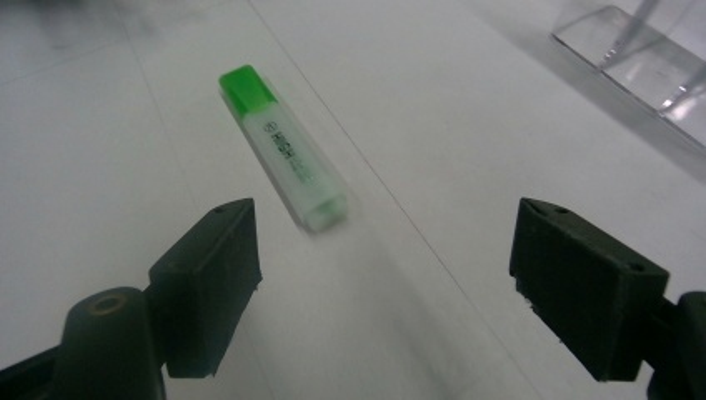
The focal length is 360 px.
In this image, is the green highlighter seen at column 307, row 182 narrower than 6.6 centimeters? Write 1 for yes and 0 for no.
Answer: 1
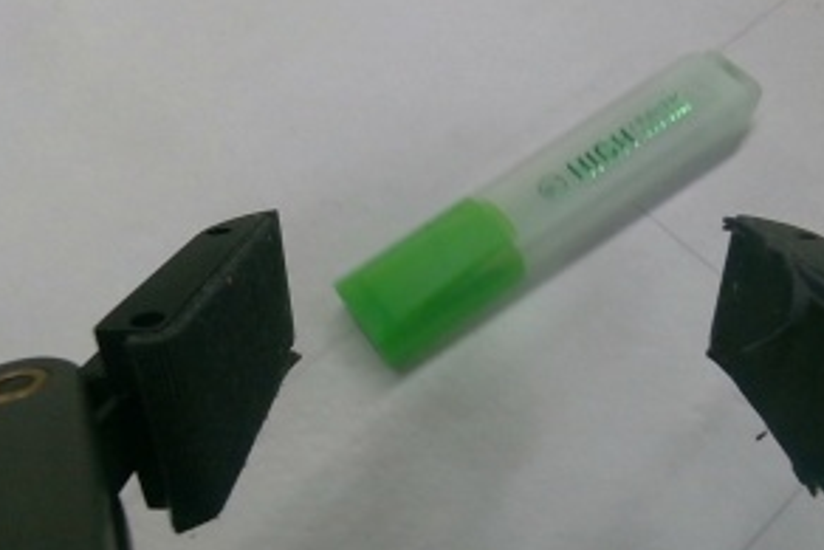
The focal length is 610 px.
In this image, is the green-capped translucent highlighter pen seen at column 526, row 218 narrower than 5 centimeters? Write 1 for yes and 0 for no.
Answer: 1
